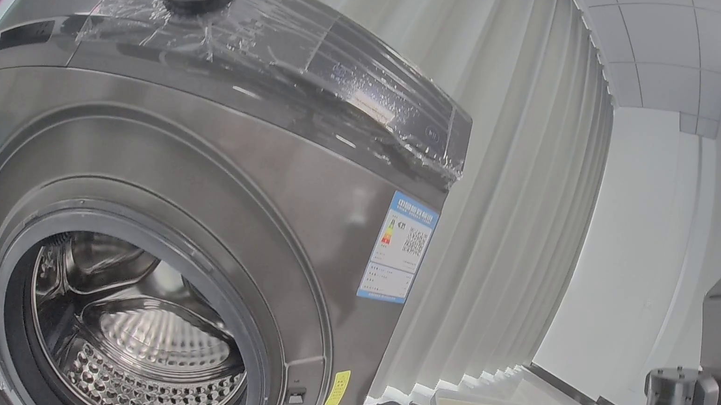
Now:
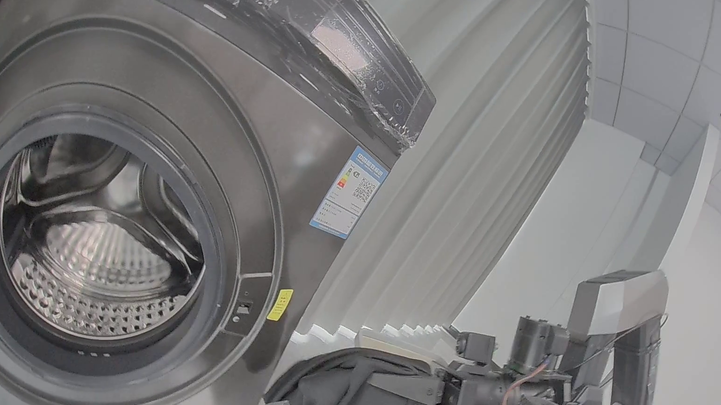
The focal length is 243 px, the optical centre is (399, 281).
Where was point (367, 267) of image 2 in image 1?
[435, 318]
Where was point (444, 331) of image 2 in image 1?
[526, 370]
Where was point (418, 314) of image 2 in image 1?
[496, 357]
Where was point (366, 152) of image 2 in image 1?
[408, 197]
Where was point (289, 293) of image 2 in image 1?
[346, 375]
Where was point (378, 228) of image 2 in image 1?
[439, 276]
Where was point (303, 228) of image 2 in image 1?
[353, 301]
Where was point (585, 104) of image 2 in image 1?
[609, 94]
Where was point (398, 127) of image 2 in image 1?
[438, 158]
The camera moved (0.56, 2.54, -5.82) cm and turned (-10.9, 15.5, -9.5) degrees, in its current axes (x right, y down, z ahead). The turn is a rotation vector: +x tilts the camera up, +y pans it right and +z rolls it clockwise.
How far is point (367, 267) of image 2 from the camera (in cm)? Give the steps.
Same point in image 1: (435, 318)
Lens distortion: small
Corrected for the turn = (435, 318) rotated by (10.9, -15.5, 9.5) degrees = (366, 271)
Parallax in y = 271 − 267 = 4 px, too small to triangulate
Depth by eye ≈ 109.2 cm
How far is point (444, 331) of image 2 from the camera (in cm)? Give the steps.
Same point in image 1: (526, 370)
Lens distortion: too large to triangulate
Depth by eye ≈ 247.8 cm
